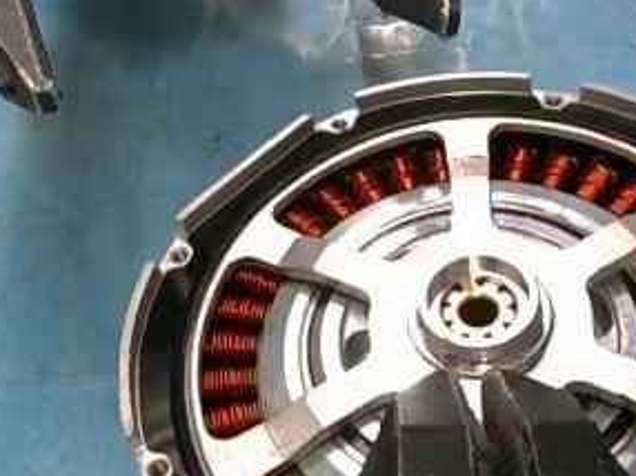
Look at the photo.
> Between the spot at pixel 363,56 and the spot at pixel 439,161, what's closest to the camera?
The spot at pixel 439,161.
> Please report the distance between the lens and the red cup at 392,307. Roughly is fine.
Not found.
